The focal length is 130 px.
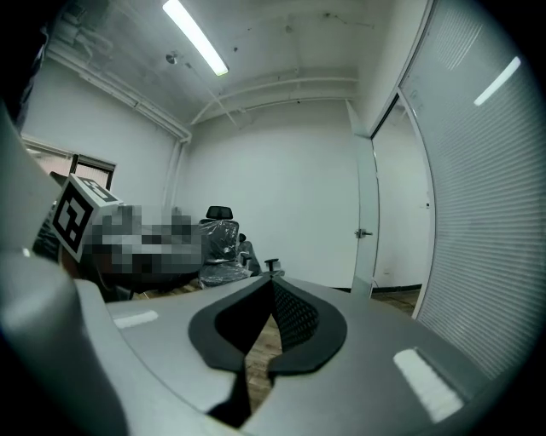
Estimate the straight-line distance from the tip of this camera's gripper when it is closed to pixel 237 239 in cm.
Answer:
150.8

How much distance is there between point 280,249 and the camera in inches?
72.46

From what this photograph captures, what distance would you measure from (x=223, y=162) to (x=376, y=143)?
248.3 cm

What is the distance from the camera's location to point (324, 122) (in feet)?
5.787

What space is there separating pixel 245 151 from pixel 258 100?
927 millimetres

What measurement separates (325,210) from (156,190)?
2.895 meters

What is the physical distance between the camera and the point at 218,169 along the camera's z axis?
7.163ft

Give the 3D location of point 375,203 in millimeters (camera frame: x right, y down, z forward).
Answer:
(1223, -148, 1301)

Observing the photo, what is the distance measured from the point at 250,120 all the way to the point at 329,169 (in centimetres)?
172.4

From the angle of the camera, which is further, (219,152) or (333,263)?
(219,152)

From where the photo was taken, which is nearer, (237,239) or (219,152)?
(237,239)

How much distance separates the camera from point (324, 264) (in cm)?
167.6

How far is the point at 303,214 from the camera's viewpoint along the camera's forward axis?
178.6 cm

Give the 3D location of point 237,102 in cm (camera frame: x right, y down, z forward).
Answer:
(-63.5, -199.4, 179.1)

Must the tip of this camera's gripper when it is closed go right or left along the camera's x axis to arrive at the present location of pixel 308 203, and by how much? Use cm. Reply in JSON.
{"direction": "right", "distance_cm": 49.9}

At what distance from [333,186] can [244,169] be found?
143.6 centimetres

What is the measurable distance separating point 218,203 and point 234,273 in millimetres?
1370

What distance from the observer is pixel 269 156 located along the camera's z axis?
1956 millimetres

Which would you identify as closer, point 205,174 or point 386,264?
point 386,264

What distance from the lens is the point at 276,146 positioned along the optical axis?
1.934 metres

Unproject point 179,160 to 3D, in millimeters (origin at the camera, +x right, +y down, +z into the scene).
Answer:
(-1932, -1132, 2181)

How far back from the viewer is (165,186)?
2003mm

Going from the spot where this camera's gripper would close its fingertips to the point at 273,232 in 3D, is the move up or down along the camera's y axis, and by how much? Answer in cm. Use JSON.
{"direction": "down", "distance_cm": 19.2}

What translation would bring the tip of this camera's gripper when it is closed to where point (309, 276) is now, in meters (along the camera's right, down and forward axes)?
(0.520, 0.827, 1.609)

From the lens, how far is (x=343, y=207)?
5.428 feet
